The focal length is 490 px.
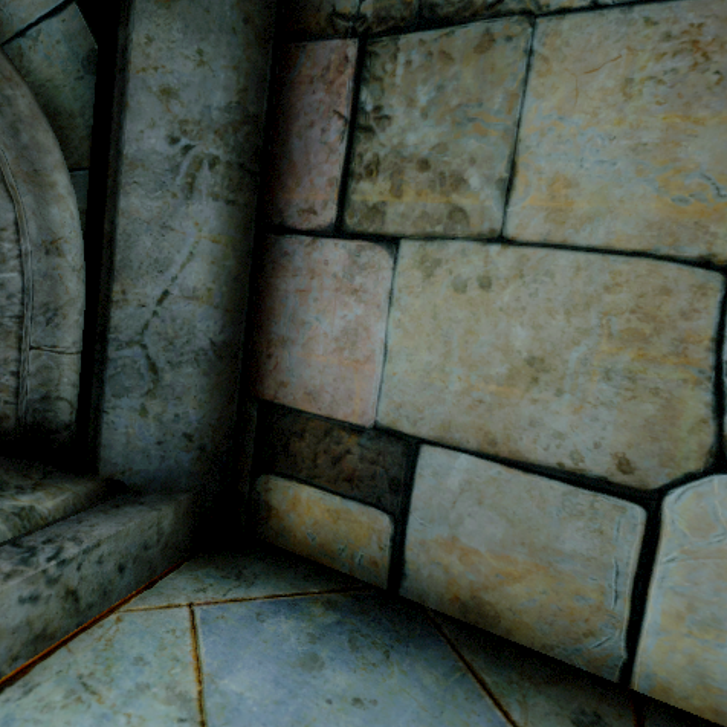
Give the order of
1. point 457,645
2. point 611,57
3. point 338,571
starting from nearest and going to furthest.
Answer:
point 611,57, point 457,645, point 338,571

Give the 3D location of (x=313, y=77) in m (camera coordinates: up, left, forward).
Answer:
(0.67, 0.12, 1.07)

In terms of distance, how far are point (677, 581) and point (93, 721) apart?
96 centimetres

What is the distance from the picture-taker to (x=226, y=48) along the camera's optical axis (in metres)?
0.97

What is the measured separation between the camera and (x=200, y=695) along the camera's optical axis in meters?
0.80

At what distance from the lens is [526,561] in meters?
1.03

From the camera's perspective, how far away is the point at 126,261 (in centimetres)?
98

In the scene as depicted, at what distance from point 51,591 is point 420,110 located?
1134mm

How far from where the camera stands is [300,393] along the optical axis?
3.87 feet

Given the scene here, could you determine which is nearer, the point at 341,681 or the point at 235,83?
the point at 341,681

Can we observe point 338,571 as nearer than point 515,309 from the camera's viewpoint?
No

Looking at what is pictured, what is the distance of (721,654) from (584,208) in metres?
0.79

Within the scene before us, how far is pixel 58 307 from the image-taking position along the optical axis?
1.01 m

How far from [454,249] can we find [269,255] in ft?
1.47

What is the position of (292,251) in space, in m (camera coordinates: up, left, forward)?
(0.27, 0.17, 1.14)

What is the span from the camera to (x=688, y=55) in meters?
0.83

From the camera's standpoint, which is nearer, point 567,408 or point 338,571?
point 567,408

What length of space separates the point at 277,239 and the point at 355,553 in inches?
29.9

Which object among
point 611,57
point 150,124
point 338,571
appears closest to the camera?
point 611,57

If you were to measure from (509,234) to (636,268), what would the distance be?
0.22 metres

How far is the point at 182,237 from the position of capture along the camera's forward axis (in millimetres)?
1013

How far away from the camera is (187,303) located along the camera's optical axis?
105 centimetres

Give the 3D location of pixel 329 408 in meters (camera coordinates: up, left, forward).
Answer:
(-0.10, 0.09, 1.15)
